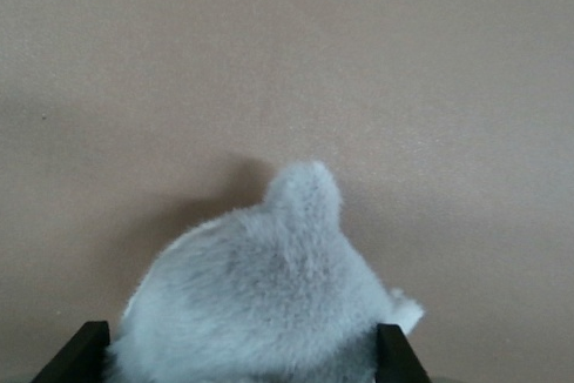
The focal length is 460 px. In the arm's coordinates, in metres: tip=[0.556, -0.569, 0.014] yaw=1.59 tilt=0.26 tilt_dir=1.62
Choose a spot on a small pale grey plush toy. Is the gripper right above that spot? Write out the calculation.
Small pale grey plush toy: at (242, 349)
Going straight down, the gripper lands at: (242, 349)
Error right in the image: about -0.008 m
Error up in the image: about 0.019 m
Image right, in the arm's axes = (cos(yaw), sin(yaw)) = (cos(1.59), sin(1.59)) = (-0.019, 1.000)
Image up, in the arm's axes = (-sin(yaw), cos(yaw)) = (-1.000, -0.019)
Move = error right * image right + error up * image up = -0.008 * (-0.019, 1.000) + 0.019 * (-1.000, -0.019) = (-0.019, -0.008) m
New position = tip + move = (0.556, -0.569) + (-0.019, -0.008) = (0.537, -0.577) m
Distance to move = sqrt((-0.019)^2 + (-0.008)^2) = 0.021 m
Lined up (within 0.02 m)? 0.021 >= 0.02, so no
